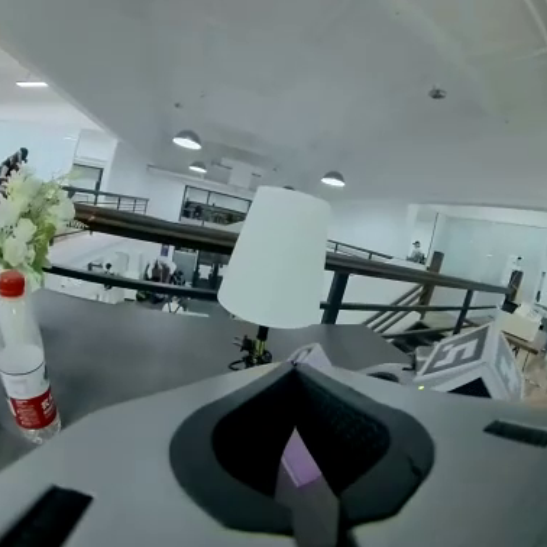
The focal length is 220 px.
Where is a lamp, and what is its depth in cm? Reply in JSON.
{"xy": [284, 259], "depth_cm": 27.3}
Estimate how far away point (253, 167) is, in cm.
617.5
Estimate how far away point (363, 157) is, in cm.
470.3
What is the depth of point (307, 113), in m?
3.834
